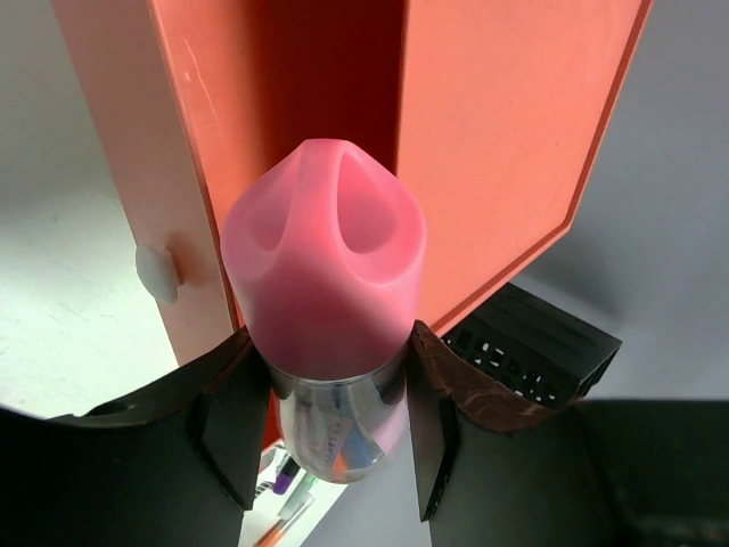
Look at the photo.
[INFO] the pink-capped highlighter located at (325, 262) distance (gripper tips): 62 mm.
